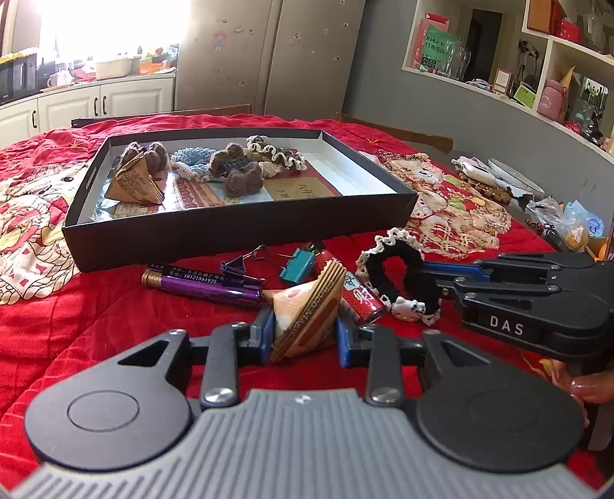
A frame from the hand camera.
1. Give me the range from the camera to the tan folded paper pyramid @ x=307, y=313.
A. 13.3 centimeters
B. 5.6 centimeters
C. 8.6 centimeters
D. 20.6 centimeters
A
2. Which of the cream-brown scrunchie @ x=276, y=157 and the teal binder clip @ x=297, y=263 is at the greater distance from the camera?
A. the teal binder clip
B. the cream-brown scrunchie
B
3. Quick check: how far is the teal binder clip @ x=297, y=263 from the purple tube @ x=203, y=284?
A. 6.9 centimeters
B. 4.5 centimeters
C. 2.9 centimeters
A
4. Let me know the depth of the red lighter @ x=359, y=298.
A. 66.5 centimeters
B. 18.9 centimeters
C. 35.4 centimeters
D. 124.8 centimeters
B
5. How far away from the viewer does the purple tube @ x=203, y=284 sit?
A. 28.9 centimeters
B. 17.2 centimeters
B
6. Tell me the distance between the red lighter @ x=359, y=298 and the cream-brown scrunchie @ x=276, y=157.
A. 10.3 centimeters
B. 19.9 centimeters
B
